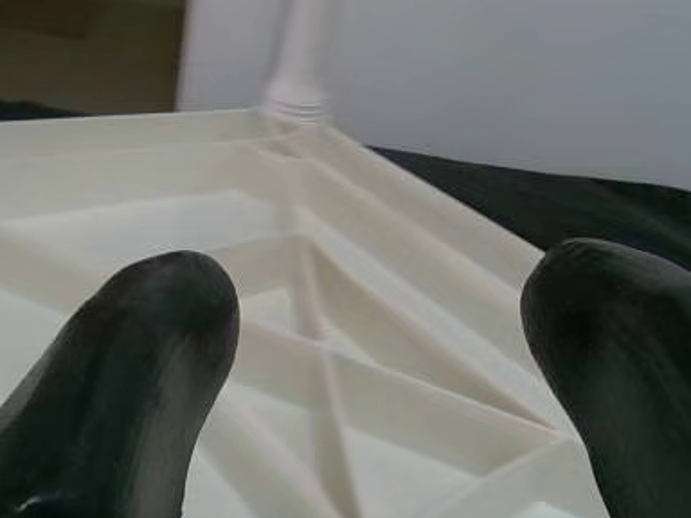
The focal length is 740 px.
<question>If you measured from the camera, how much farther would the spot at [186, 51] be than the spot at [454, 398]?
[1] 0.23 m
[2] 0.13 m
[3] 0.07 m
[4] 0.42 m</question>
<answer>[1]</answer>
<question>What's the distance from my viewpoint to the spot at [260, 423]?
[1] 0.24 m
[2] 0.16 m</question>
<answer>[1]</answer>
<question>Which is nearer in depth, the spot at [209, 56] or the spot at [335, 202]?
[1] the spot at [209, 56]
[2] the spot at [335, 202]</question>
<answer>[2]</answer>
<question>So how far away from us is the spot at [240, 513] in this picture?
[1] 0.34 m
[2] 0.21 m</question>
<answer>[2]</answer>
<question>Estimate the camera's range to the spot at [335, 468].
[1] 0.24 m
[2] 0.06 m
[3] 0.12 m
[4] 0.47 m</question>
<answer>[1]</answer>
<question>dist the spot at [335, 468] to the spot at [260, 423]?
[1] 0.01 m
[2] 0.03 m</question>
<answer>[2]</answer>
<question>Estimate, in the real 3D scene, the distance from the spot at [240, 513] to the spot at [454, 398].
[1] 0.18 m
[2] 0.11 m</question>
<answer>[2]</answer>
